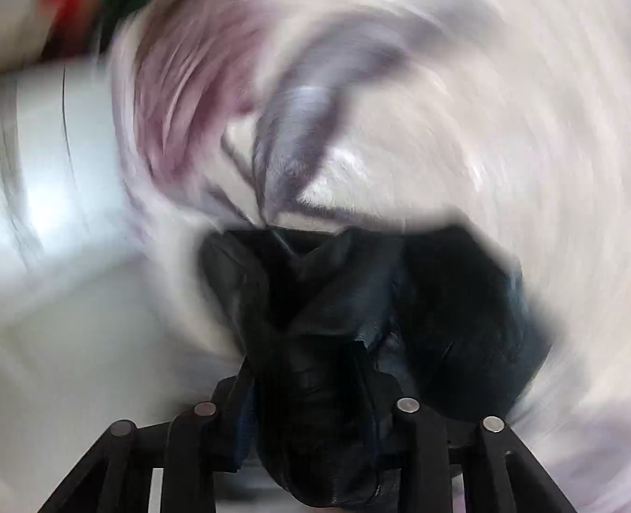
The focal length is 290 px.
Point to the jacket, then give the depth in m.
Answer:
[330, 334], 0.099 m

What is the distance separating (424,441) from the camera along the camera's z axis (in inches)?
2.34

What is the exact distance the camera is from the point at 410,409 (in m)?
0.07

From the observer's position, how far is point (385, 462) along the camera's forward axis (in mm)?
60

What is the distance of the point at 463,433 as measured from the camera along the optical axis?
64 mm

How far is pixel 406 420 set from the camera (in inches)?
2.68

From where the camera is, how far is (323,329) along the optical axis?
0.10m
